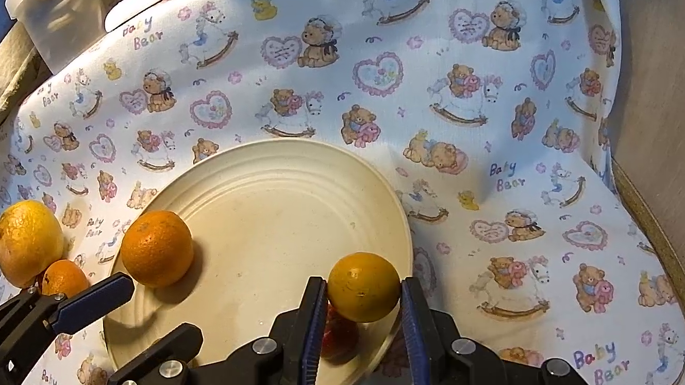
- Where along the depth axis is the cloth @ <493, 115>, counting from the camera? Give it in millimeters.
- roughly 207 mm
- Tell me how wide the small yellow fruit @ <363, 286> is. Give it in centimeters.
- roughly 2.7 cm
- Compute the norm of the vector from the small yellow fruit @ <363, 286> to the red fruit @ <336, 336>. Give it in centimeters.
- roughly 3.6 cm
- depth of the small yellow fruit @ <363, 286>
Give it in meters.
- roughly 0.111 m
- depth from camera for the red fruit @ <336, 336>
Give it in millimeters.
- roughly 130 mm
